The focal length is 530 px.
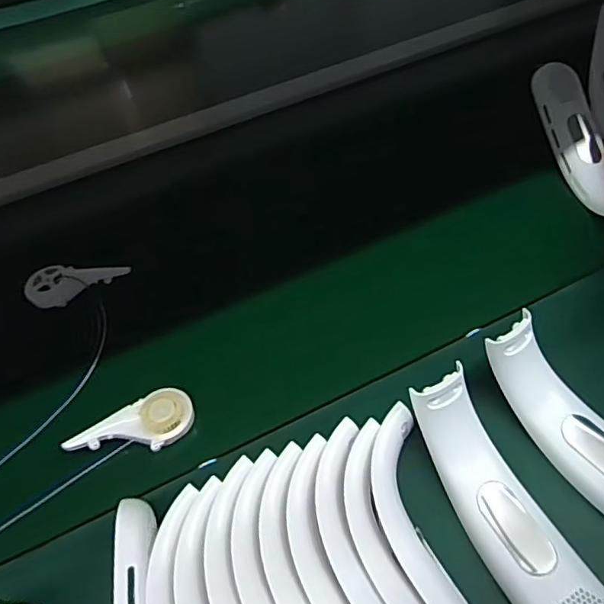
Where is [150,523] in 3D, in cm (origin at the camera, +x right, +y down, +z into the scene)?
(-9.6, 14.2, 35.7)

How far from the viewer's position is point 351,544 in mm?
323

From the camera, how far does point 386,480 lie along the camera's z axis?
13.74 inches

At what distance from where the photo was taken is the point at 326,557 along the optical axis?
0.319m

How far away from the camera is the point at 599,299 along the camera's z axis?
50.0 cm

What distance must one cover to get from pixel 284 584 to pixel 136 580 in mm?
90

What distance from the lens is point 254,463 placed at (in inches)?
14.32

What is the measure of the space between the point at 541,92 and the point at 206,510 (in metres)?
0.525

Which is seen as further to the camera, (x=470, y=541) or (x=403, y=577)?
(x=470, y=541)

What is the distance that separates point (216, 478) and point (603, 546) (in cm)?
25.5

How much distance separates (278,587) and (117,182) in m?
0.730

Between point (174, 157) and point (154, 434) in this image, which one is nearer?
point (154, 434)

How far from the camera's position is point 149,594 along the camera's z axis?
32.6 cm

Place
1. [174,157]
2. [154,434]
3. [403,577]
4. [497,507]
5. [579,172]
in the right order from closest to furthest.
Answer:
1. [403,577]
2. [497,507]
3. [154,434]
4. [579,172]
5. [174,157]

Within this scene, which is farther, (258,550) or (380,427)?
(380,427)

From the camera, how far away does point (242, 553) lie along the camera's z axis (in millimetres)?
330

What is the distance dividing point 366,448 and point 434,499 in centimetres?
6.1

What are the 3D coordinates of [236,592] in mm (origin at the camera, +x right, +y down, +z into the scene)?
(-37, 166, 317)

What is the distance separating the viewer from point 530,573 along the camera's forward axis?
322mm

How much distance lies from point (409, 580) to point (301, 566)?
0.062 meters

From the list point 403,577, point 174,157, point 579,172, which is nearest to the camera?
point 403,577

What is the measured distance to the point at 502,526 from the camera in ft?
1.112

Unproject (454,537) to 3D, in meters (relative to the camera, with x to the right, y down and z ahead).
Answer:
(0.103, 0.157, 0.357)
